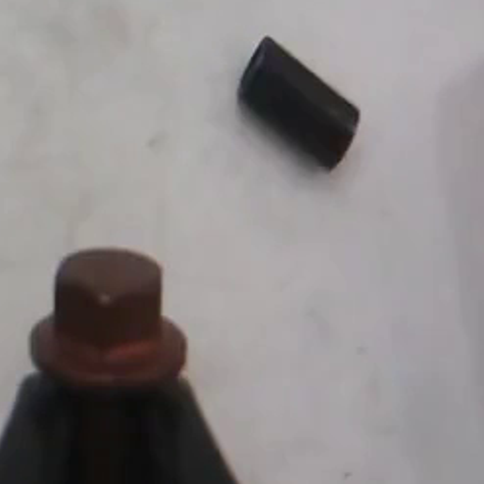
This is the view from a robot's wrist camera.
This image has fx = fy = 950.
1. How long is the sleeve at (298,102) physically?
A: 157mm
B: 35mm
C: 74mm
B
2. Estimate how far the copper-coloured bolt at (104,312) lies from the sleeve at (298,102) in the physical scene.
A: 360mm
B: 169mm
B
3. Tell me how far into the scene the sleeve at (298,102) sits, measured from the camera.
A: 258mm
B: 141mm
A
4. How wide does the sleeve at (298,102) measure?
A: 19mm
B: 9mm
A
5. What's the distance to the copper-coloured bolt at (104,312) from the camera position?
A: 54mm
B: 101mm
B
